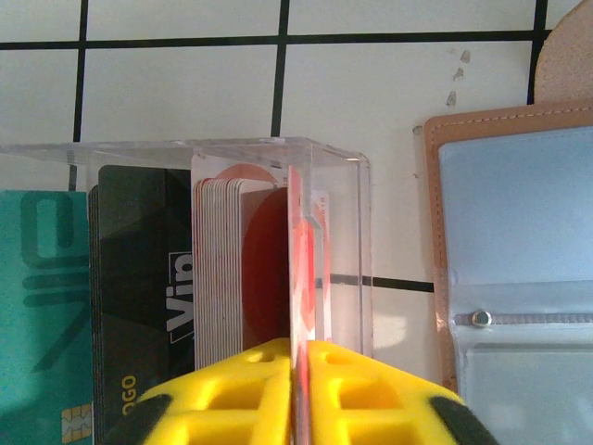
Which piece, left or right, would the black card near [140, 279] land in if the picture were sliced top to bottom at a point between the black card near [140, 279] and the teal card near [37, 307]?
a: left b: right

b: right

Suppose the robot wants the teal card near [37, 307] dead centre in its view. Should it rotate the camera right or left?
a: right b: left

b: left

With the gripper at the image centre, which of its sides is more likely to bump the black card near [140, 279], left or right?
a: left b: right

a: left

